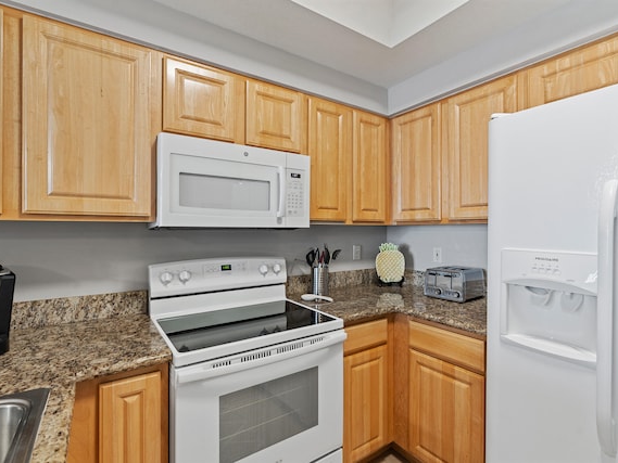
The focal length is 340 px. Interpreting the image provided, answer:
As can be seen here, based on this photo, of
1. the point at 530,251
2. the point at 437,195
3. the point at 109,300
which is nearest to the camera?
the point at 530,251

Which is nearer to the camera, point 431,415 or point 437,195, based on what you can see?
point 431,415

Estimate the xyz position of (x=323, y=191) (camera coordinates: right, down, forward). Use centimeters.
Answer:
(9, -24, 204)

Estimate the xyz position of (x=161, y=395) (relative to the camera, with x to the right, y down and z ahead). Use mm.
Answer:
(-525, 584, 1226)

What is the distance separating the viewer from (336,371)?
158 cm

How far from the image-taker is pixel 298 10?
1.60 metres

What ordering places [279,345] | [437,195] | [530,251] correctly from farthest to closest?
[437,195], [279,345], [530,251]

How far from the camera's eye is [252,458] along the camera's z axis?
1.35m

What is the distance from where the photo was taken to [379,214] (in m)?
2.30

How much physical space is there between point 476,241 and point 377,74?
127cm

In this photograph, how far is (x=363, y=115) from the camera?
224cm

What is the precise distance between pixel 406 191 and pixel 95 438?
2.00 m

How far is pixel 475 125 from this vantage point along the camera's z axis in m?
1.86

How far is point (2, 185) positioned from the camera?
1.24m

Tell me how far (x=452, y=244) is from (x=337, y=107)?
1.20 metres

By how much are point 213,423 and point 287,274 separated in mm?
1074

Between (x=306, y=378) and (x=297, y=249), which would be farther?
(x=297, y=249)

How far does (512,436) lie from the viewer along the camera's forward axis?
4.08 feet

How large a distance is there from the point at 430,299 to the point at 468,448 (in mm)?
759

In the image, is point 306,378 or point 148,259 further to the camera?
point 148,259

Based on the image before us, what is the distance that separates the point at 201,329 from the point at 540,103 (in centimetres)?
189

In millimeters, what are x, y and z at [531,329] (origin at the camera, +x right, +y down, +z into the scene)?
(804, 352, 1204)

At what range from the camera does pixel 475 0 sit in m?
1.51
